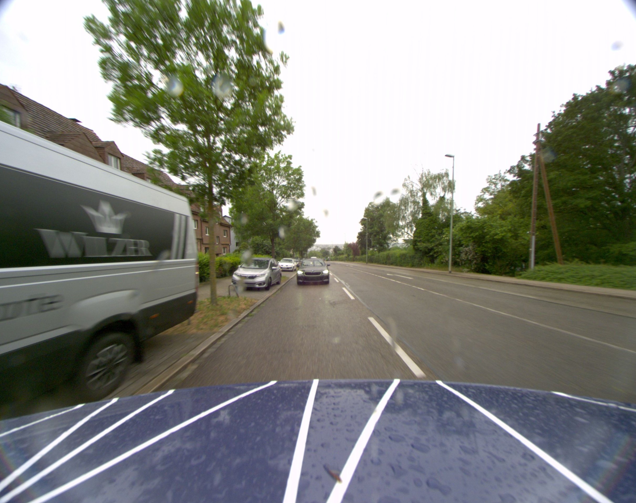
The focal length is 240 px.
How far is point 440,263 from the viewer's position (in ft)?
86.2

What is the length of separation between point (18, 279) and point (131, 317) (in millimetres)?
1183

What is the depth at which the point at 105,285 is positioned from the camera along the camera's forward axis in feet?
8.45

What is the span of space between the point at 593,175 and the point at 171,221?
26.8 metres

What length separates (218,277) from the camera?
1558cm

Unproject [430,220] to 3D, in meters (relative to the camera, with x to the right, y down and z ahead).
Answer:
(14.08, -3.76, 30.11)

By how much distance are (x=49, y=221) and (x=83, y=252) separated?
37 centimetres

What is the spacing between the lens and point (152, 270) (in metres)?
3.34

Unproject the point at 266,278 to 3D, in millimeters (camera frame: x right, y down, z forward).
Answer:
(-2344, 1254, 10960)

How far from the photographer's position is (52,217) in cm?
212

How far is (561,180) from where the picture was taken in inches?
684

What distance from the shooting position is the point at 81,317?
2.30 m

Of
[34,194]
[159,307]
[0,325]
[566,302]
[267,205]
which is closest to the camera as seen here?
[0,325]

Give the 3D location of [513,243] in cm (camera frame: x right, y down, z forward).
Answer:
(1442, -55, 1777)

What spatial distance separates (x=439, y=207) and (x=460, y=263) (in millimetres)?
8162

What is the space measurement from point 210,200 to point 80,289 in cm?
471

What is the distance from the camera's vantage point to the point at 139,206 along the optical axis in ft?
10.7

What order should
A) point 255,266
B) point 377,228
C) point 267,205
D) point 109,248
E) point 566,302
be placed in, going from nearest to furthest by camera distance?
point 109,248
point 566,302
point 255,266
point 267,205
point 377,228

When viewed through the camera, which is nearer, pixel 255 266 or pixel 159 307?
pixel 159 307

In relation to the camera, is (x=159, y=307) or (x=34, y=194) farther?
(x=159, y=307)

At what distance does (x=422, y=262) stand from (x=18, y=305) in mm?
32655

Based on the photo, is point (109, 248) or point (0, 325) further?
point (109, 248)

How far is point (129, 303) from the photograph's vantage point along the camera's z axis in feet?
9.57
